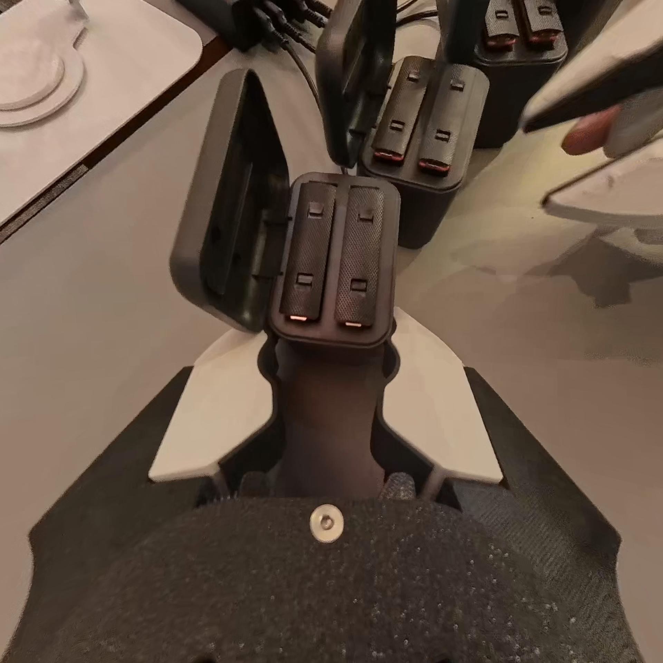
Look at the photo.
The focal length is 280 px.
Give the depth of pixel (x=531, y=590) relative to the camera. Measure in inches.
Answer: 1.7 in
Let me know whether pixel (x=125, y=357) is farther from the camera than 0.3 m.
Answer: No
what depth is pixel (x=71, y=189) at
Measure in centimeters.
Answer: 18.4 cm
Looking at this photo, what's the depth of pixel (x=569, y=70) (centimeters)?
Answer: 7.9 cm
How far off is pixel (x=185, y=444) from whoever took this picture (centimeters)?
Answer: 6.5 cm
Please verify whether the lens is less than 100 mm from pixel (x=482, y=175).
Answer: No
